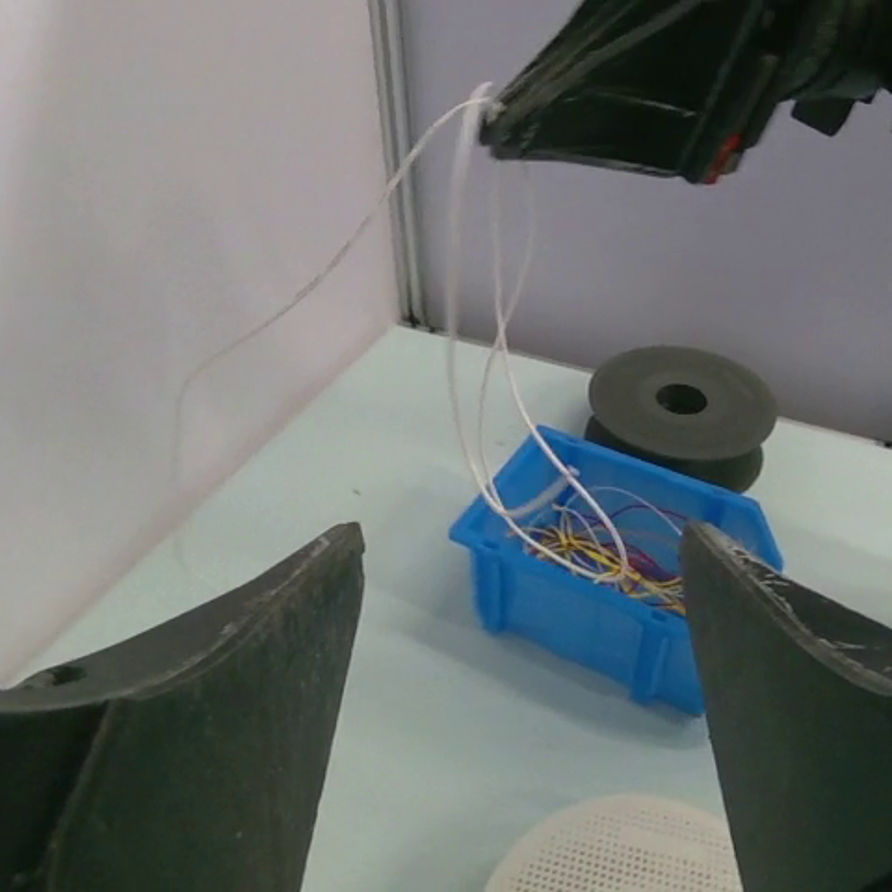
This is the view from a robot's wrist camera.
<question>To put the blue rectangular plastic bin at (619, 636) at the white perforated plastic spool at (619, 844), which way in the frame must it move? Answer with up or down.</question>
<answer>Down</answer>
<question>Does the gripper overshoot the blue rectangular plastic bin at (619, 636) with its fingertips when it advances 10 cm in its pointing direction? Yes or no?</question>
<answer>No</answer>
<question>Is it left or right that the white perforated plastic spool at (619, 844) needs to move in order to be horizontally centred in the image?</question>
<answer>Left</answer>
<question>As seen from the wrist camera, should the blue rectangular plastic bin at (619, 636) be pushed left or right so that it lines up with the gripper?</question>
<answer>Left</answer>
